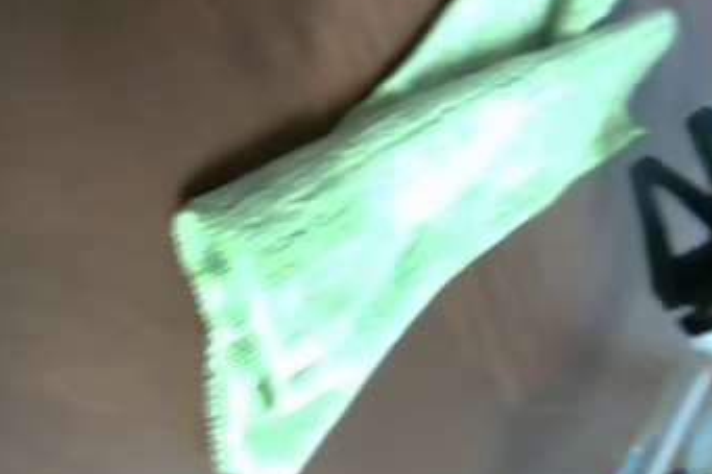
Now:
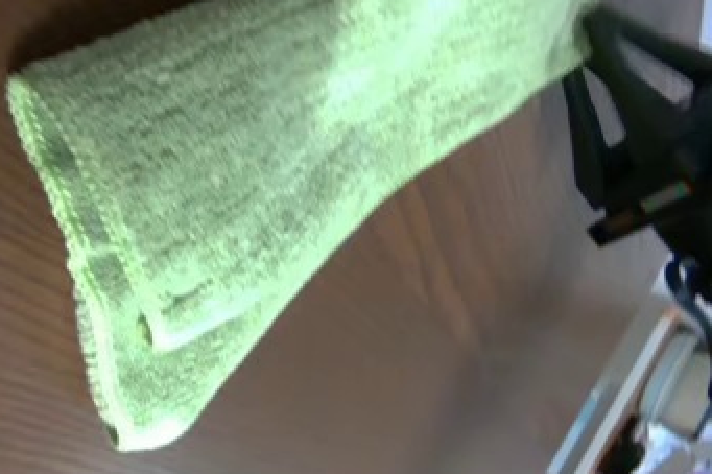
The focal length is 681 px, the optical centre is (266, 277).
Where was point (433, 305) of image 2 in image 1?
[484, 368]
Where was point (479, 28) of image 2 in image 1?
[528, 138]
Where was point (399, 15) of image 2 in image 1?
[466, 138]
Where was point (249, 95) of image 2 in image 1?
[355, 213]
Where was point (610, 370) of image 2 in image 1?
[652, 425]
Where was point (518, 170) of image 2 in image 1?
[560, 244]
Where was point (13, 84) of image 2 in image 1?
[179, 217]
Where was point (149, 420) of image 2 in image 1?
[264, 473]
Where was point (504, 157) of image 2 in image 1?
[547, 234]
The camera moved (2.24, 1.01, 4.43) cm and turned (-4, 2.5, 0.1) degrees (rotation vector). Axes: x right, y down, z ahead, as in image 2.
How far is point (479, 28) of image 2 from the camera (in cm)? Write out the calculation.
Match in image 1: (528, 138)
Lens distortion: small
Without the rotation = (528, 138) rotated by (4, -2.5, -0.1) degrees = (498, 90)
Shift in y = 90 - 28 = 62 px
Pixels from centre = 90 - 277 = -187 px
Depth = (focal length × move down - pixels from centre × move ahead) / shift = (681 × 1.01 - (-187) × 4.43) / 62 = (687.81 - (-828.41)) / 62 = 1516.22 / 62 = 24.5 cm
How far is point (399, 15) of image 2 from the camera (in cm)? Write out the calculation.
Match in image 1: (466, 138)
Lens distortion: small
Without the rotation = (466, 138) rotated by (4, -2.5, -0.1) degrees = (437, 89)
Shift in y = 89 - 15 = 74 px
Pixels from centre = 89 - 277 = -188 px
Depth = (focal length × move down - pixels from centre × move ahead) / shift = (681 × 1.01 - (-188) × 4.43) / 74 = (687.81 - (-832.84)) / 74 = 1520.65 / 74 = 20.5 cm
